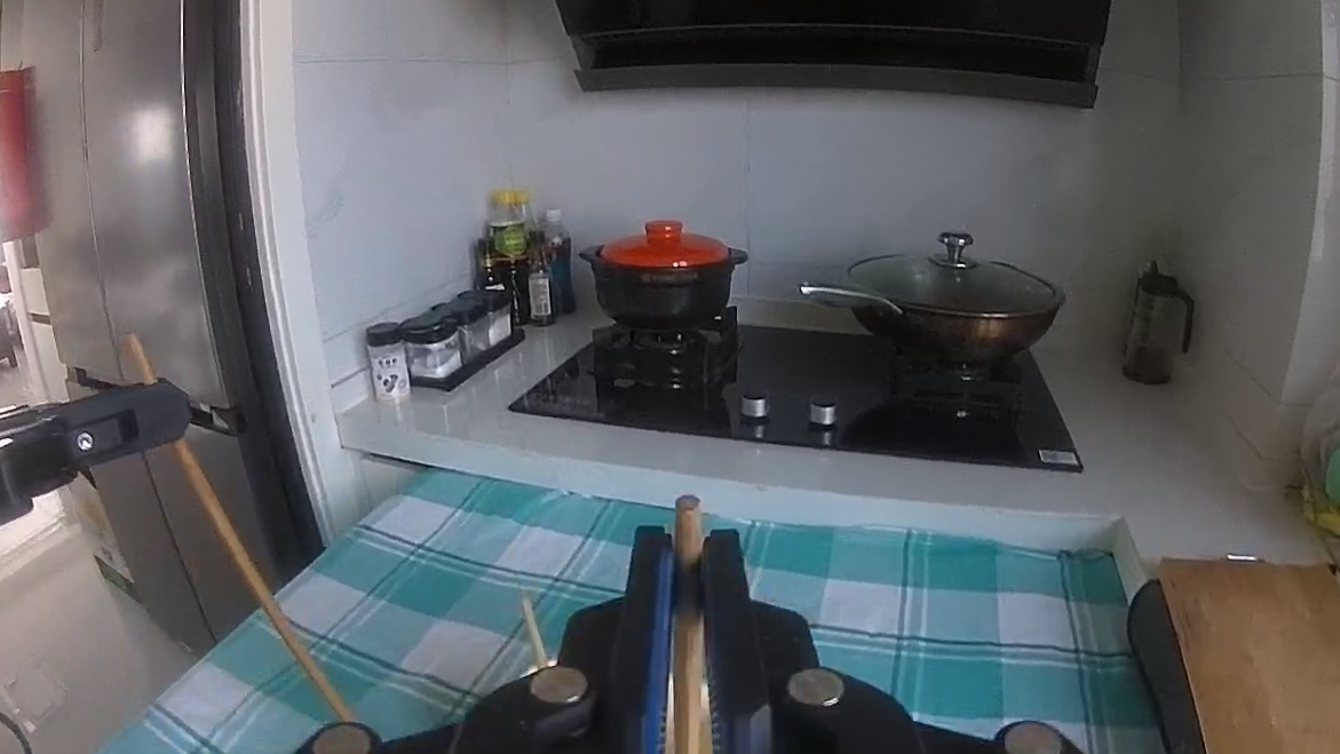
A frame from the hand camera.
The true width of the red-lidded pot is 21.5 centimetres.
The 3D distance between the wok at pixel (951,308) and the red-lidded pot at pixel (665,277) comes to 38.8 centimetres.
Seen from the camera, the fridge lies at a depth of 79.2 centimetres.
The red-lidded pot sits 97.0 centimetres from the camera.
